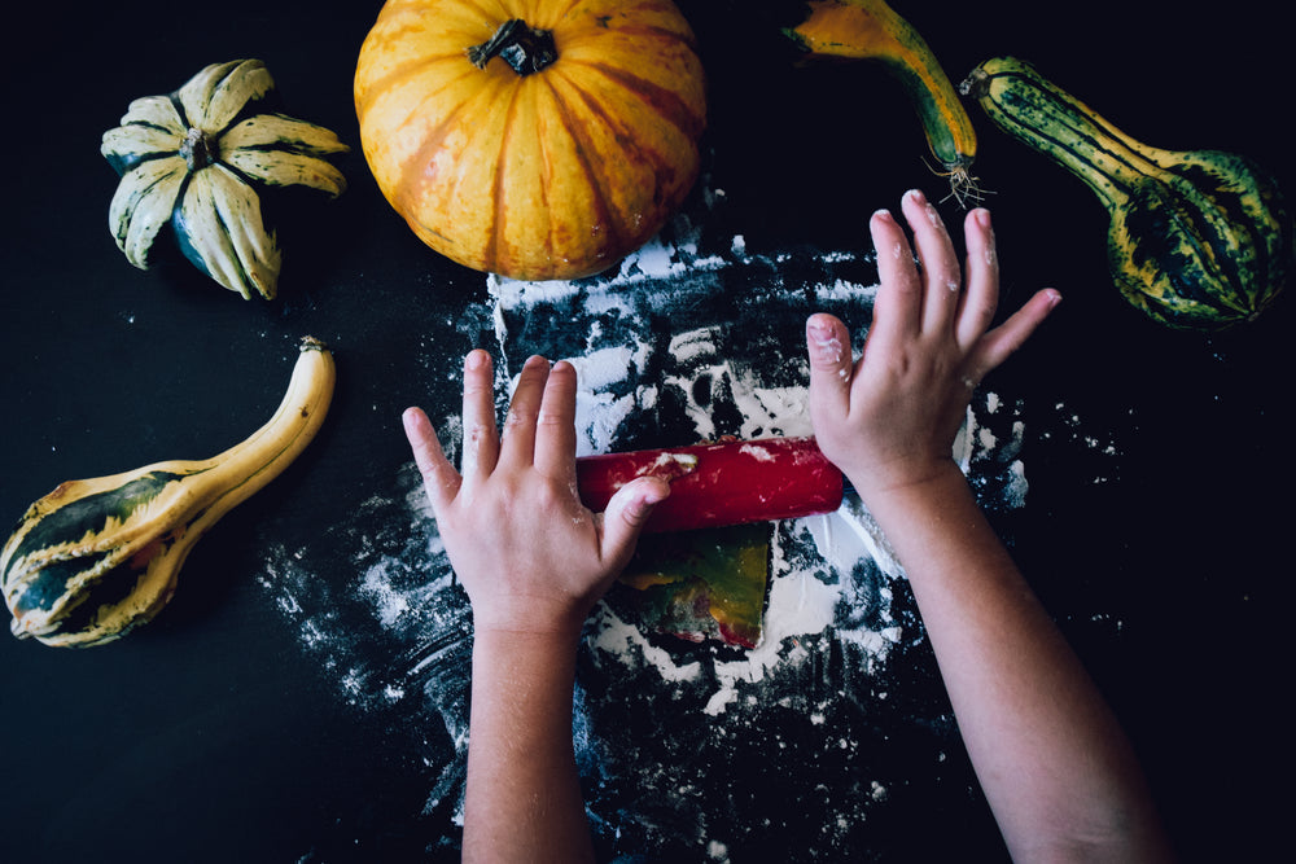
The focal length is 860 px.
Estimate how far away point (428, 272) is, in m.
0.434
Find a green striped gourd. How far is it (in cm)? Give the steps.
Position in the image: (1156, 205)
Edges: (977, 68), (1273, 295)
Size in the image = √((1273 - 977)² + (295 - 68)²) = 373 px
True size ≈ 17.9 cm
Depth = focal length × true size / size in the image = 860 × 17.9 / 373 = 41.3 cm
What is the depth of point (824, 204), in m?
0.440
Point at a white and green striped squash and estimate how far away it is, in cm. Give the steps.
Position in the image: (214, 174)
Edges: (118, 246), (289, 117)
Size in the image = √((289 - 118)² + (246 - 117)²) = 214 px
True size ≈ 9.8 cm
Depth = focal length × true size / size in the image = 860 × 9.8 / 214 = 39.4 cm
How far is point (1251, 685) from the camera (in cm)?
42.3
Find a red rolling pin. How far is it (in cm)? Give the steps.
Position in the image: (721, 482)
Edges: (578, 482), (843, 482)
Size in the image = 843 - 578 = 265 px
True size ≈ 11.8 cm
Depth = focal length × true size / size in the image = 860 × 11.8 / 265 = 38.3 cm
